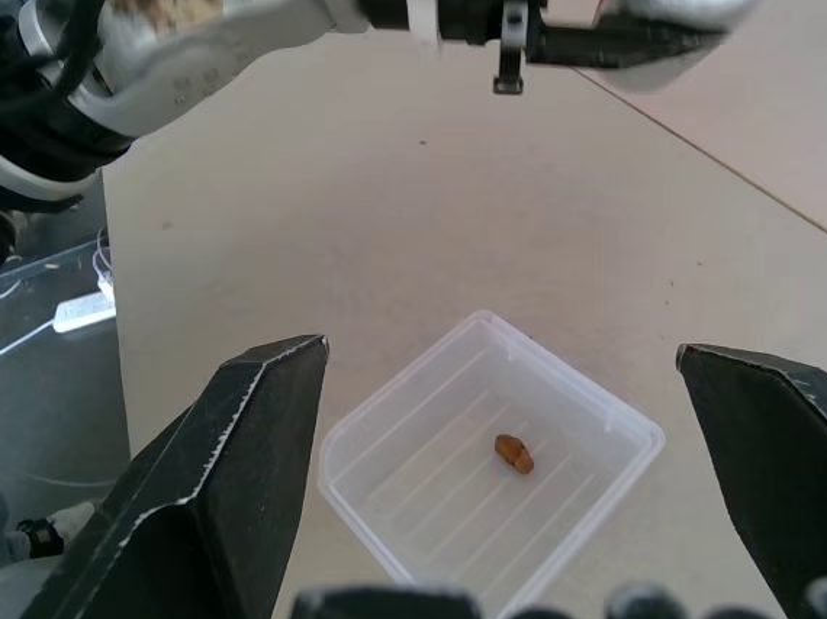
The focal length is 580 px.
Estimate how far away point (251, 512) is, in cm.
6.8
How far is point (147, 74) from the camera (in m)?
0.223
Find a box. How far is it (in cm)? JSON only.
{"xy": [434, 416], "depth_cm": 28.0}
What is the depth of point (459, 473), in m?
0.260
